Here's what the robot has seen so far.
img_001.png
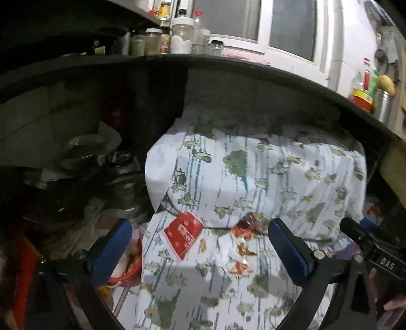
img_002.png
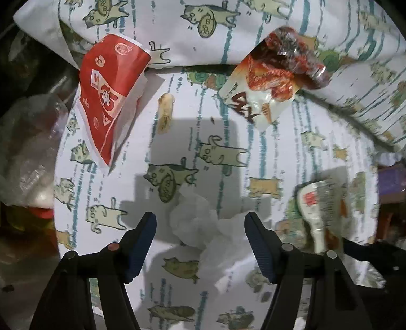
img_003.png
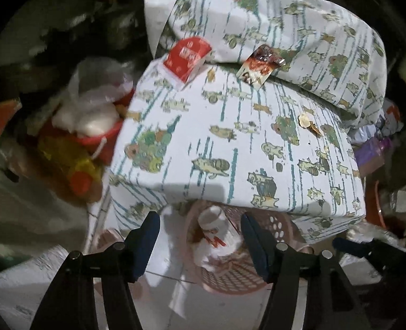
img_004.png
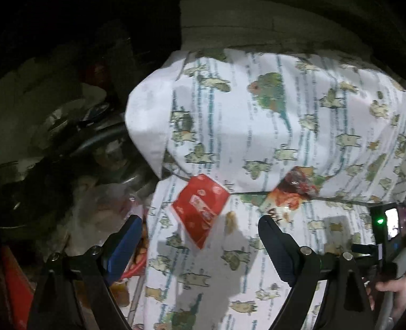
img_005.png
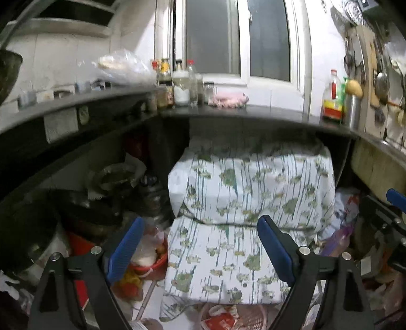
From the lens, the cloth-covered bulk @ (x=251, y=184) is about 623 mm away.
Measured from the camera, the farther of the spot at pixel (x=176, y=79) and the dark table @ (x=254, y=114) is the spot at pixel (x=176, y=79).
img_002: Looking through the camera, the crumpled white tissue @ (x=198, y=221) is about 153 mm away.
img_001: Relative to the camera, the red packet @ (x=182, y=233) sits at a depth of 398 mm.
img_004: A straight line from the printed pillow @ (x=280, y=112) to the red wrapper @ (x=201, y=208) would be 217 mm long.
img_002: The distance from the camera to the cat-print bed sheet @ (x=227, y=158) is 169 mm.
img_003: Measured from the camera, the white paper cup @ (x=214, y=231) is 326 mm away.
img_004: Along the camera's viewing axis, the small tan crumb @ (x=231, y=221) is 302 mm out.
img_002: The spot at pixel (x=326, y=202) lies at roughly 169 mm from the camera.
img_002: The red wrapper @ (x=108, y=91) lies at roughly 112 mm from the camera.
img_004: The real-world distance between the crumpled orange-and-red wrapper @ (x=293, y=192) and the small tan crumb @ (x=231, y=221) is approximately 132 mm.
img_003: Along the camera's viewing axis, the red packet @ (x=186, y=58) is 291 mm out.
